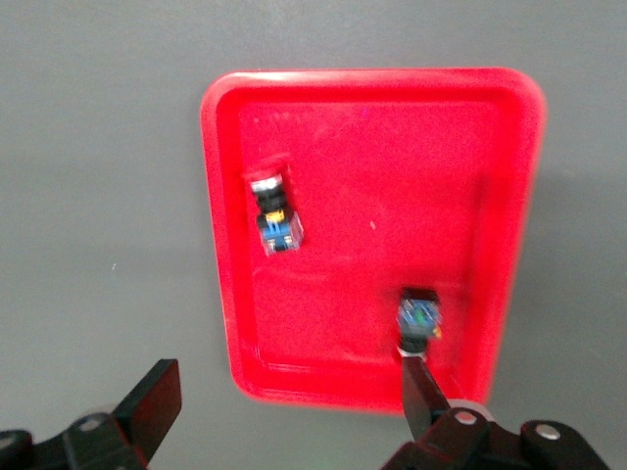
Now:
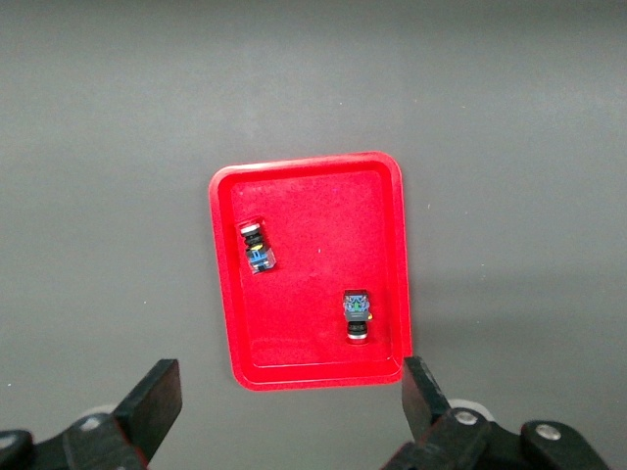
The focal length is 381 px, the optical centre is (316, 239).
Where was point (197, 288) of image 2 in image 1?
[184, 259]
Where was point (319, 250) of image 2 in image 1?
[374, 224]
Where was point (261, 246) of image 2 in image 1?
[281, 215]
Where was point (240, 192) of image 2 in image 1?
[254, 119]
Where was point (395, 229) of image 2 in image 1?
[507, 209]
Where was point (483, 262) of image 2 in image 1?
out of view
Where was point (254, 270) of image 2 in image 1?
[268, 250]
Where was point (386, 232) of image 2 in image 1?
[487, 209]
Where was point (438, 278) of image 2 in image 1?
[553, 286]
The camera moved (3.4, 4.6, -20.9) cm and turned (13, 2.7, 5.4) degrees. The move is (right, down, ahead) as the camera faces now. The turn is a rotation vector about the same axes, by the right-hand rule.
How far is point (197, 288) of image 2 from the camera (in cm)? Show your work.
In image 1: (184, 259)
Lens distortion: small
Without the rotation = (184, 259) rotated by (-13, -2.7, -5.4) degrees = (164, 364)
Disparity in y = 364 − 288 = 76 px
Pixels from centre = 364 − 239 = 125 px
Depth = (focal length × move down − pixels from centre × move ahead) ÷ disparity = (381 × 4.6 − 125 × (-20.9)) ÷ 76 = (1752.6 − (-2612.5)) ÷ 76 = 4365.1 ÷ 76 = 57.4 cm
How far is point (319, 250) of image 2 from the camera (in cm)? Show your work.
In image 1: (374, 224)
Lens distortion: small
Without the rotation = (374, 224) rotated by (-13, -2.7, -5.4) degrees = (359, 306)
Disparity in y = 306 − 250 = 56 px
Pixels from centre = 306 − 239 = 67 px
Depth = (focal length × move down − pixels from centre × move ahead) ÷ disparity = (381 × 4.6 − 67 × (-20.9)) ÷ 56 = (1752.6 − (-1400.3)) ÷ 56 = 3152.9 ÷ 56 = 56.3 cm
